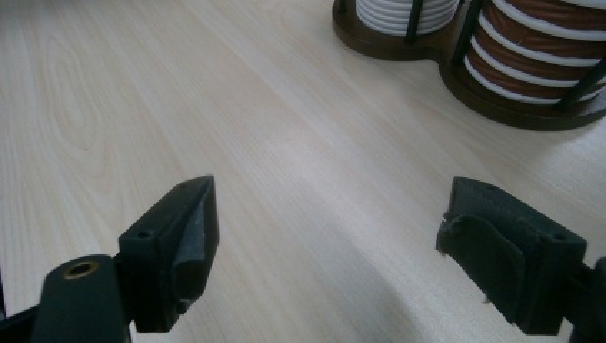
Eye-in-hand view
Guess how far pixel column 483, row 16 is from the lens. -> 0.171 m
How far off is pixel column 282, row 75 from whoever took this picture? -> 0.232 m
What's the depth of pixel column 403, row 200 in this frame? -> 0.167 m
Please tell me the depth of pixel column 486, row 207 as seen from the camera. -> 0.080 m
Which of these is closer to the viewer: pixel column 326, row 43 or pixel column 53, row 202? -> pixel column 53, row 202
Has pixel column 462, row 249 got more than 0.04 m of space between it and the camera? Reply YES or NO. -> YES
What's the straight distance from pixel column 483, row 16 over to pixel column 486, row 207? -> 0.142 m
